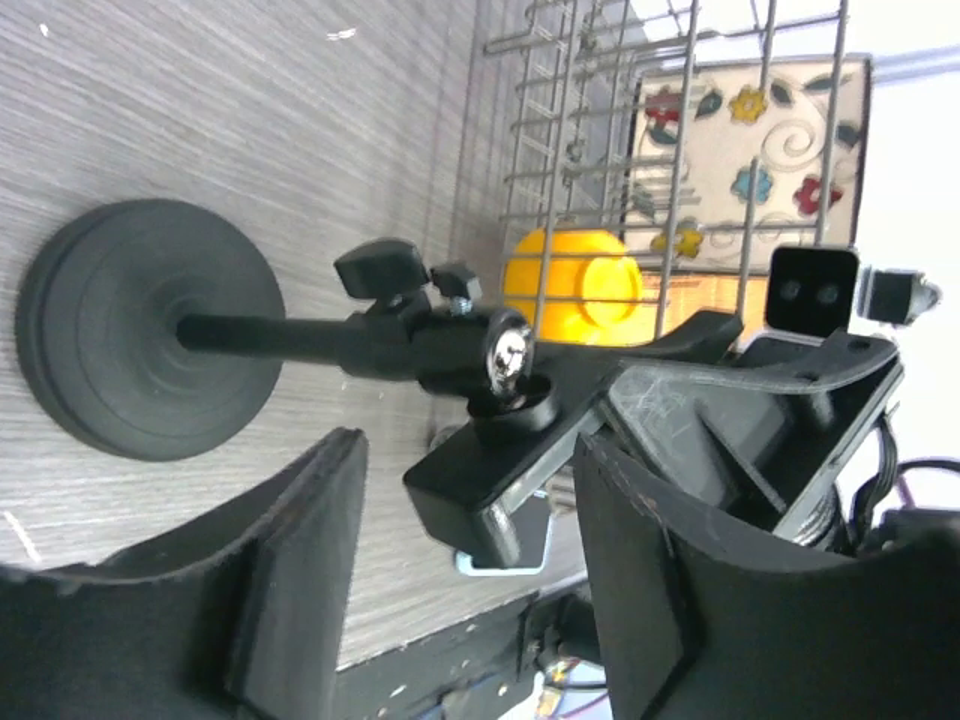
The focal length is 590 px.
Align with the phone located at (x=531, y=518): left or right? -> Easy: right.
how far do the fingers have to go forward to get to the phone located at (x=531, y=518)
Use millimetres. -> Close to 160 mm.
